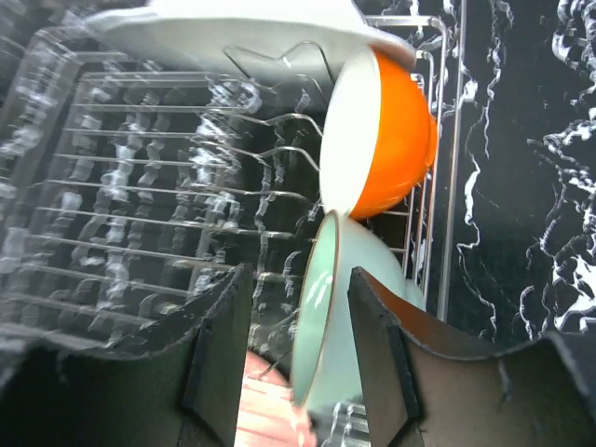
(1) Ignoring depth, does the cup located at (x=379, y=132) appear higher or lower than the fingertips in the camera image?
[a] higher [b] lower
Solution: [a]
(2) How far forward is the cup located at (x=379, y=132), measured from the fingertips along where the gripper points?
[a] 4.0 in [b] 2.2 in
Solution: [a]
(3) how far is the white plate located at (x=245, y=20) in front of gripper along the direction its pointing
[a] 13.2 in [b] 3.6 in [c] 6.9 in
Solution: [c]
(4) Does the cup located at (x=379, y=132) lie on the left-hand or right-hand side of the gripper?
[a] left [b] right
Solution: [b]
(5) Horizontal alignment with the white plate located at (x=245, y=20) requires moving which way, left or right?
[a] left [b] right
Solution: [a]
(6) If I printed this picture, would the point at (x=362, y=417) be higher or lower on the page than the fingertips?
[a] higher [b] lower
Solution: [b]
